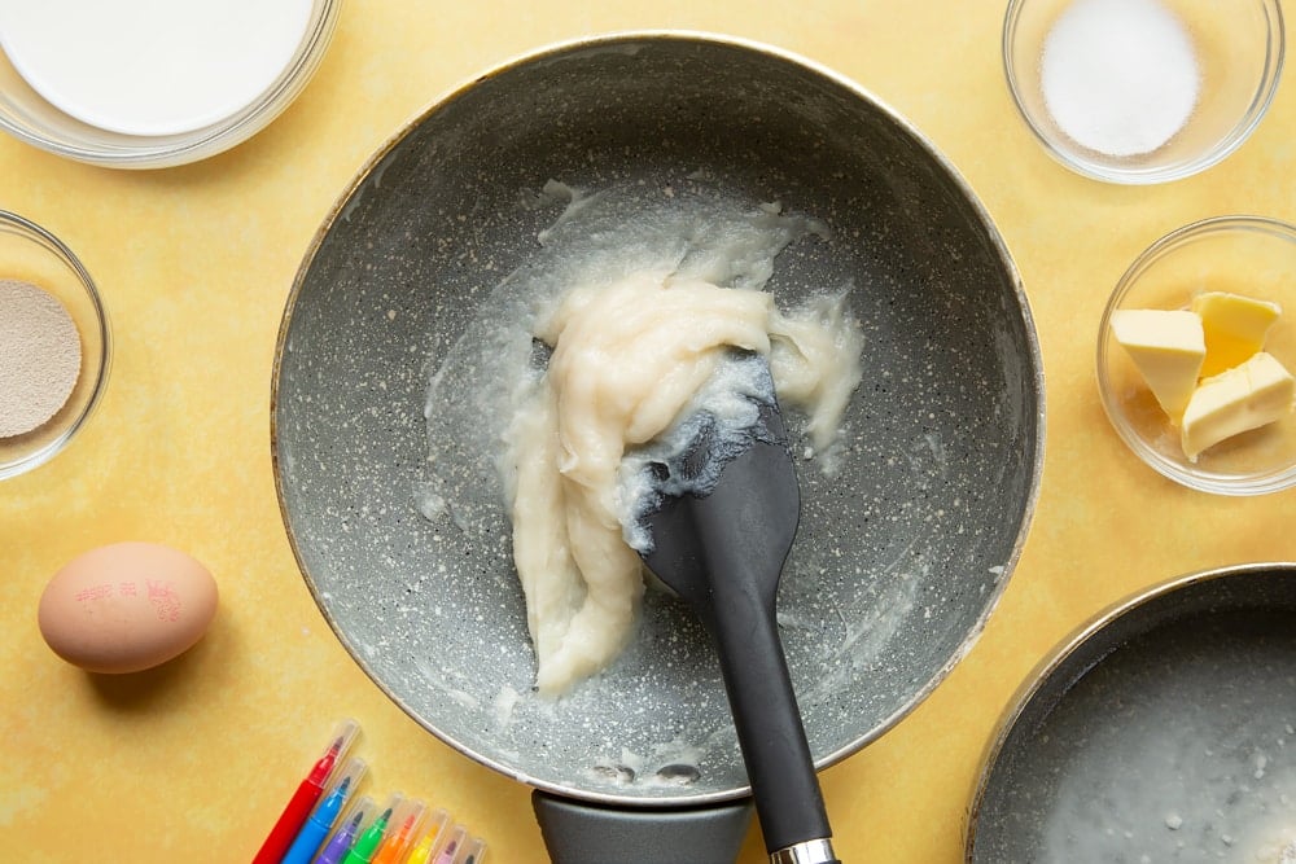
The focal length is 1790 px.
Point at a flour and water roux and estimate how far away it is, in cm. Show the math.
Pixel: (633, 389)
Endpoints: (539, 688), (734, 206)
Apparent size = √((734 − 539)² + (688 − 206)²) = 520 px
Real size ≈ 16.7 cm
Distance from the camera = focal length × real size ÷ apparent size = 1790 × 16.7 ÷ 520 = 57.5 cm
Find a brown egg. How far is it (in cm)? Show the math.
Pixel: (127, 606)
Endpoints: (39, 623), (215, 591)
Apparent size = √((215 − 39)² + (623 − 591)²) = 179 px
Real size ≈ 5.7 cm
Distance from the camera = focal length × real size ÷ apparent size = 1790 × 5.7 ÷ 179 = 57.0 cm
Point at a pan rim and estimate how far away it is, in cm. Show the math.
Pixel: (833, 80)
Endpoints: (451, 87), (924, 696)
Apparent size = √((924 − 451)² + (696 − 87)²) = 771 px
Real size ≈ 23.0 cm
Distance from the camera = focal length × real size ÷ apparent size = 1790 × 23.0 ÷ 771 = 53.4 cm
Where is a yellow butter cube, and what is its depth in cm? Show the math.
Pixel: (1163, 352)
Endpoints: (1141, 310), (1187, 403)
Apparent size = √((1187 − 1141)² + (403 − 310)²) = 104 px
Real size ≈ 3.3 cm
Distance from the camera = focal length × real size ÷ apparent size = 1790 × 3.3 ÷ 104 = 56.8 cm
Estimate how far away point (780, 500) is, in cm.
55.0
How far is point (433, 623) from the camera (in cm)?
57.5
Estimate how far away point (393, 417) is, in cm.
57.8
